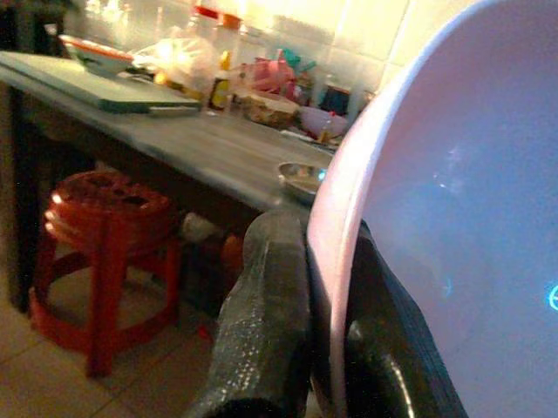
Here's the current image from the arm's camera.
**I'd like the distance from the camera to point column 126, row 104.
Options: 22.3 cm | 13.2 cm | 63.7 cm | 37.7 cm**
63.7 cm

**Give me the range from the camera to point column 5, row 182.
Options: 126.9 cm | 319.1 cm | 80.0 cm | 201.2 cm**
80.0 cm

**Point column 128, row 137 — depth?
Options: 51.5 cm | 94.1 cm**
51.5 cm

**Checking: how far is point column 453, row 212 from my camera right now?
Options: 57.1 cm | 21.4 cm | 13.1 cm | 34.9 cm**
13.1 cm

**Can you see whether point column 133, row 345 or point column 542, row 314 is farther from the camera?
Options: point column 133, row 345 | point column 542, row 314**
point column 133, row 345

